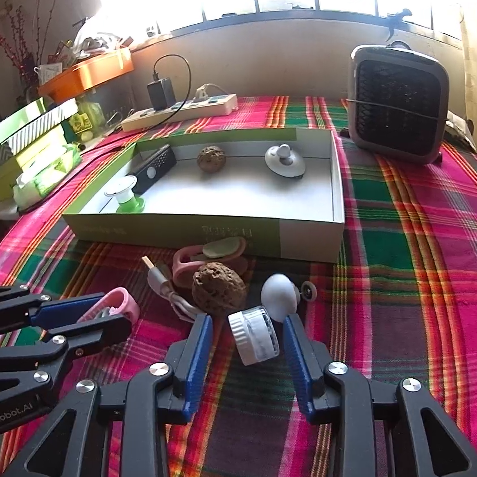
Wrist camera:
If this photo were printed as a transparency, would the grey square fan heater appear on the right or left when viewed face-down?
left
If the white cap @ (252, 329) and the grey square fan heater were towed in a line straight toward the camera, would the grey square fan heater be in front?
no
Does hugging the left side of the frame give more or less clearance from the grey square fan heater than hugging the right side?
more
